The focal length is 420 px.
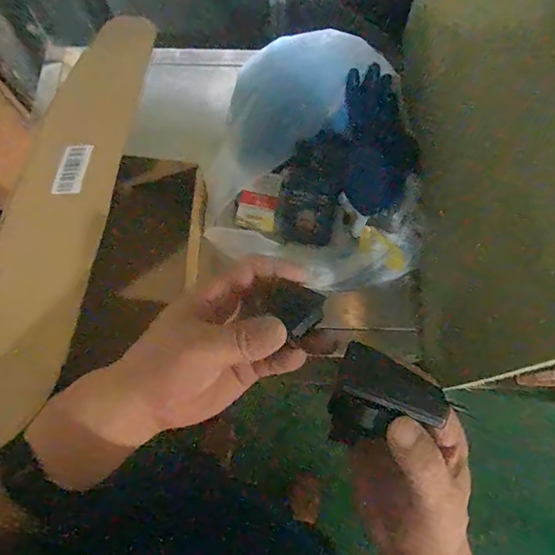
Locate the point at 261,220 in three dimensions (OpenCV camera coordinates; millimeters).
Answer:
(-25, -88, 645)

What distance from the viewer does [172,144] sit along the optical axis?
29.74 inches

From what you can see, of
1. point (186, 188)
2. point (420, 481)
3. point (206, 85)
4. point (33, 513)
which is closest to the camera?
point (420, 481)

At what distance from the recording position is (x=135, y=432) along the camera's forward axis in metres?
0.30

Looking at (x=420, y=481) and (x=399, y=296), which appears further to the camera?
(x=399, y=296)

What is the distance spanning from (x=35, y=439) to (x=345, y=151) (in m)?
0.54

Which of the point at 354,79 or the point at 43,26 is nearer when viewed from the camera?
the point at 354,79

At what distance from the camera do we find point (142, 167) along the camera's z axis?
588 mm

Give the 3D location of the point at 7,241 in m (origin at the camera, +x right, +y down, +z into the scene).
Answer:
(-0.286, -0.038, 0.443)

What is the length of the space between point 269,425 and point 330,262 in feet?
1.07

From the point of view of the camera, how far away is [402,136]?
62.4 cm

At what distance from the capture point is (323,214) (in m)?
0.65

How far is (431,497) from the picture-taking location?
0.26 m

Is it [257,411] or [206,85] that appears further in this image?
[206,85]

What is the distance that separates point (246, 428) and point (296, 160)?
43.4 centimetres

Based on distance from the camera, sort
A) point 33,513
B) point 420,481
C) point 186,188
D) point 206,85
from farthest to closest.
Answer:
point 206,85 > point 186,188 > point 33,513 > point 420,481

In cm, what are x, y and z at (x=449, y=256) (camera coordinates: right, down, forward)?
(24.7, -3.0, 60.1)

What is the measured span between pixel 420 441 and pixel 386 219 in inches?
16.82

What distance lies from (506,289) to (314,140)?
34.6cm

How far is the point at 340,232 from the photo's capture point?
646 mm

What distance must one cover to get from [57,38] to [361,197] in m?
0.63

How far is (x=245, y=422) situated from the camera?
0.34 metres

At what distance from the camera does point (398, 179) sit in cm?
62.4
